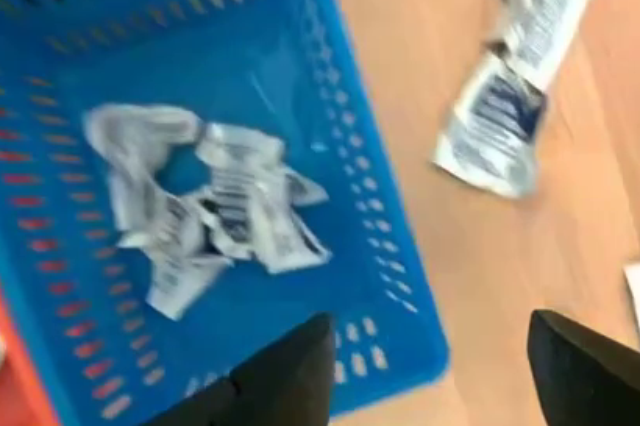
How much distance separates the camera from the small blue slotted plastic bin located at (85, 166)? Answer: about 7.2in
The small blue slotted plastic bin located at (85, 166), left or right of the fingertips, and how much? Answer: left 4.6in
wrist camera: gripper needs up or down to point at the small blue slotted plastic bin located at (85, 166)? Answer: up
